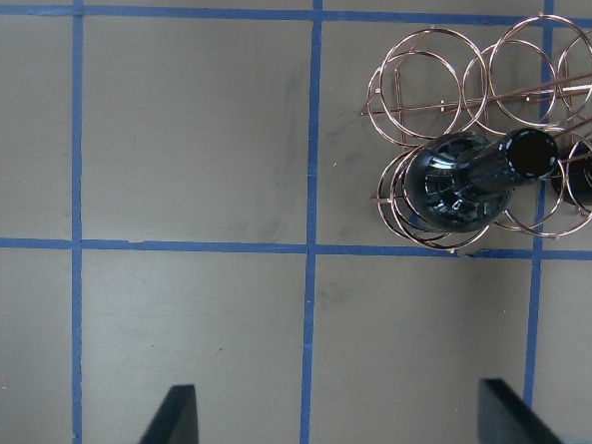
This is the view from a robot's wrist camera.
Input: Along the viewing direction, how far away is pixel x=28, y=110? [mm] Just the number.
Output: 476
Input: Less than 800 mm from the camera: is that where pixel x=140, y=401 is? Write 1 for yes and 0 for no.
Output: 1
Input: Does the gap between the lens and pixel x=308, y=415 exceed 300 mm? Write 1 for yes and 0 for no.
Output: 1
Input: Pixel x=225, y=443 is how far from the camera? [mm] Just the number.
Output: 498
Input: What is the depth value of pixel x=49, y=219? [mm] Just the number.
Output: 484
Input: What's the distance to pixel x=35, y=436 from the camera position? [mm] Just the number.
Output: 500
